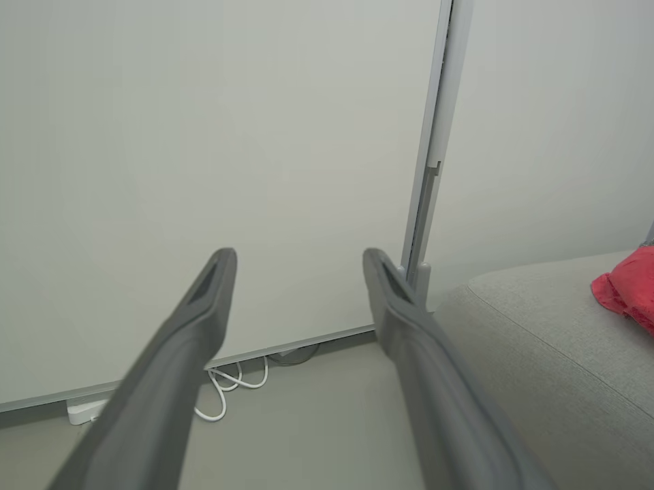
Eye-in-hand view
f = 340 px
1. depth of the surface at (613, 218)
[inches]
45.5 inches
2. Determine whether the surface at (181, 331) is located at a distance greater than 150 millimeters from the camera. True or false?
False
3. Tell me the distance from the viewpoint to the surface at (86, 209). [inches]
20.5 inches
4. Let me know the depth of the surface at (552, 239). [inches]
42.0 inches
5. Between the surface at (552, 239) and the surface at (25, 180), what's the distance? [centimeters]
131.9 centimeters
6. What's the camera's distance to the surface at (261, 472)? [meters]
0.597 meters
